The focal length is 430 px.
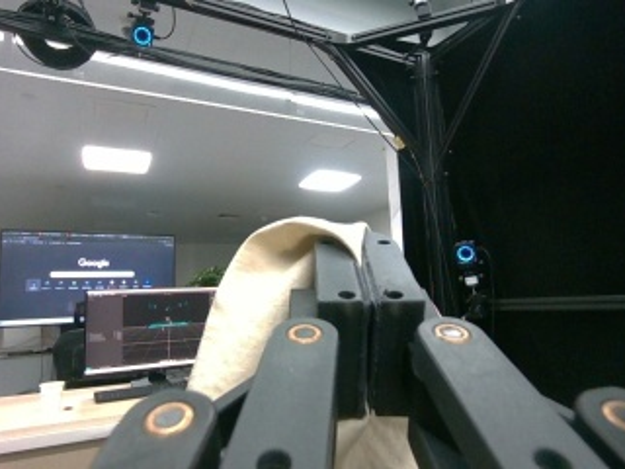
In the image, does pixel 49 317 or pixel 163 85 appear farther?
pixel 49 317

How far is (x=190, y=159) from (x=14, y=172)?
1.841 m

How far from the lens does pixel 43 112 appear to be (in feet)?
11.093

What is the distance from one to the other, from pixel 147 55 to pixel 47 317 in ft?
12.042

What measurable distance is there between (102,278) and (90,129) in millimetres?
1710

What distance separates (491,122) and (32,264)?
4560mm

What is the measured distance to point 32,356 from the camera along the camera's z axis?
14.479 feet

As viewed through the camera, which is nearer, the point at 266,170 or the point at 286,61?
the point at 286,61

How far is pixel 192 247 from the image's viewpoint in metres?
6.727

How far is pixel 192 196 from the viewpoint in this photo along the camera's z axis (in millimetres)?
5277

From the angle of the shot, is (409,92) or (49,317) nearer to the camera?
(409,92)

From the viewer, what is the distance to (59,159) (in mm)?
4160

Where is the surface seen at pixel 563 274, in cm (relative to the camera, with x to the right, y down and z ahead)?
(76.2, 12.1, 126.7)

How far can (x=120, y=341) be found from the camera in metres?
1.831

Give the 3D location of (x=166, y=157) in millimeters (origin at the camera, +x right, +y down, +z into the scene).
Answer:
(-1458, -776, 4264)

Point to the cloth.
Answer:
(258, 315)

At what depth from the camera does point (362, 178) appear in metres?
5.099

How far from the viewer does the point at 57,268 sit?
14.519ft
